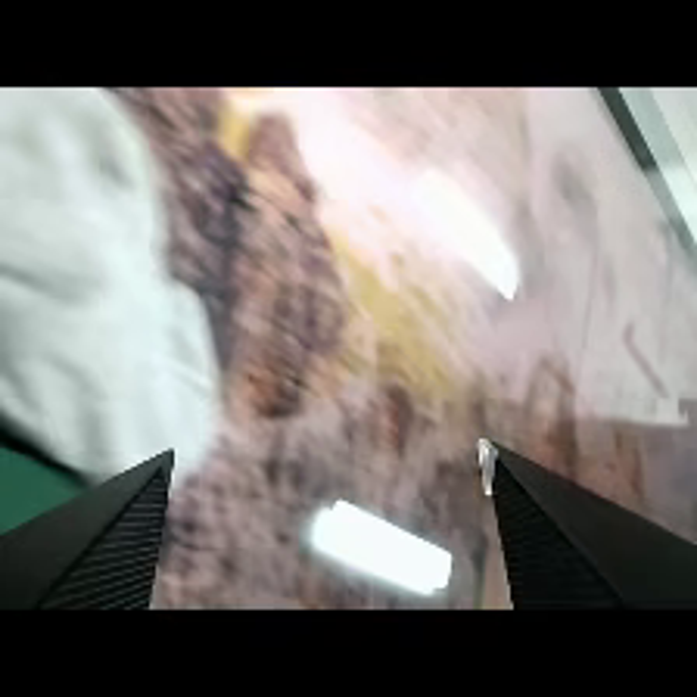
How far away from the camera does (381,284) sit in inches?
23.28

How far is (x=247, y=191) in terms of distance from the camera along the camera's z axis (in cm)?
48.7

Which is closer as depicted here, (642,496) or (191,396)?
(191,396)

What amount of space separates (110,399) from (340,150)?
10.63 inches

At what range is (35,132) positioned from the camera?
1.245ft

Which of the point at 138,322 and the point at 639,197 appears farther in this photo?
the point at 639,197

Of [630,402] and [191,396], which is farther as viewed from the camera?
[630,402]

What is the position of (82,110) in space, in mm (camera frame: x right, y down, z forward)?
(-130, -134, 400)

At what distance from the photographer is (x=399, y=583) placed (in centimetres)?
59.4

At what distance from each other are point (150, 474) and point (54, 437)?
0.873 feet

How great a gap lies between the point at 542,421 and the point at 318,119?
423 millimetres

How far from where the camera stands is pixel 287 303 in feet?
1.679

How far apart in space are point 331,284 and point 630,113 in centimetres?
68.6

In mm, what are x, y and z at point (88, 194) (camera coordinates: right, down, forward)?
(-126, -89, 400)

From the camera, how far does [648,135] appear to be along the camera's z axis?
3.476 ft

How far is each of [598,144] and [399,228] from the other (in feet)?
1.538

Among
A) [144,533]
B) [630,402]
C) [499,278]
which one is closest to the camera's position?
[144,533]

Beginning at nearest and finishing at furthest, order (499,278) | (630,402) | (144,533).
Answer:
(144,533), (499,278), (630,402)

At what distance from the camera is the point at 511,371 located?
753 millimetres

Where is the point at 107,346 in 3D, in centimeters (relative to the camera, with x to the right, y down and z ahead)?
(-11.8, -0.7, 40.4)

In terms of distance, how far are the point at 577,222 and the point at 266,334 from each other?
0.540m

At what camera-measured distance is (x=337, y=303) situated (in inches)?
21.66

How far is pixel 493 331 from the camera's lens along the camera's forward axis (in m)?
0.725
